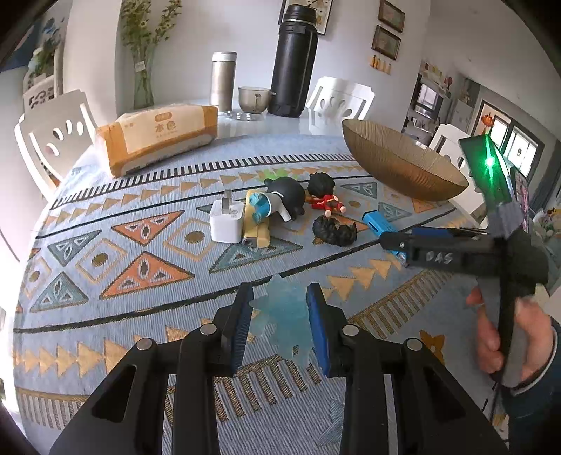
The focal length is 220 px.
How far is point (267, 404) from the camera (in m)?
0.098
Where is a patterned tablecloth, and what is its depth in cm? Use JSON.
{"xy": [140, 245], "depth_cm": 17.0}
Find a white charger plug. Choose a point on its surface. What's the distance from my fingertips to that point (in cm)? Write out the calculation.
Where the fingertips would meet: at (277, 290), depth ≈ 13.1 cm
White charger plug: at (226, 222), depth ≈ 17.2 cm
Ahead = object depth - fingertip depth = 17.2 - 13.1 = 4.1 cm
Right of the fingertips ≈ -4.1 cm
Down from the fingertips ≈ -4.4 cm
Straight-line distance = sqrt(ahead^2 + right^2 + down^2) = sqrt(4.1^2 + (-4.1)^2 + (-4.4)^2) = 7.3 cm
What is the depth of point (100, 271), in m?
0.140
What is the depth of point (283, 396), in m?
0.103
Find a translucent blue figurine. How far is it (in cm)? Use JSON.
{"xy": [288, 315], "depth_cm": 13.5}
